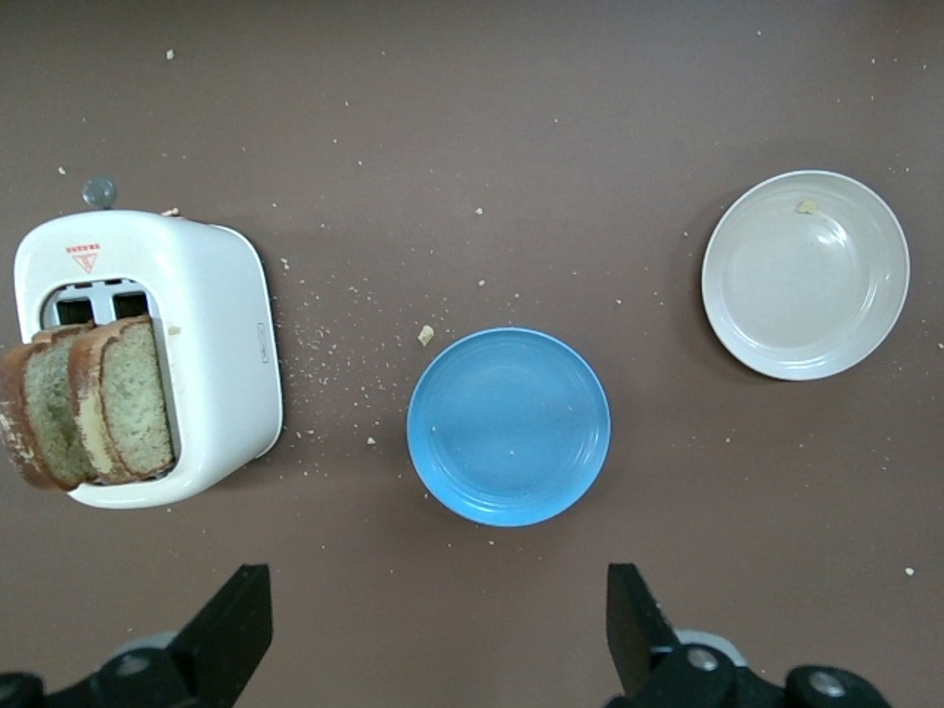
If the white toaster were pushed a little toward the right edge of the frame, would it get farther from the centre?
no
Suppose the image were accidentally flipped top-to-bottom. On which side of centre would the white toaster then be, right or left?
left
